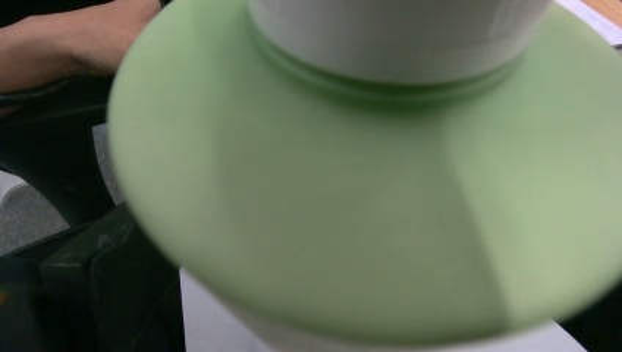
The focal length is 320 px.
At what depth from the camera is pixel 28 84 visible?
0.876 feet

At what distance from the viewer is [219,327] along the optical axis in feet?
0.633

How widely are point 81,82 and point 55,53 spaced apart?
4.0cm

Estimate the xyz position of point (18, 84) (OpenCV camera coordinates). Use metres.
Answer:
(-0.243, -0.076, 0.264)

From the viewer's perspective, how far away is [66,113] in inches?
11.40

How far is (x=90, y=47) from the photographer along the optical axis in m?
0.252

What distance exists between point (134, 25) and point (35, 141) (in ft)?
0.539

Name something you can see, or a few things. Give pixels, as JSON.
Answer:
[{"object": "green pump bottle", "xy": [367, 204]}]

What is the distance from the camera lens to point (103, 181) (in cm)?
41.7

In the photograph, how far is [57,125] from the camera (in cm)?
29.6

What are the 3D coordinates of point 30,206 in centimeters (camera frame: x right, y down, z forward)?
(-85.5, 9.3, 96.5)

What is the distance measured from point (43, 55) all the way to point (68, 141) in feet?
0.327

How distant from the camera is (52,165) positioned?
343 millimetres

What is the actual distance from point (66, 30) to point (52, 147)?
13.2 cm

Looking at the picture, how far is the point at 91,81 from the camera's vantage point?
0.292 metres
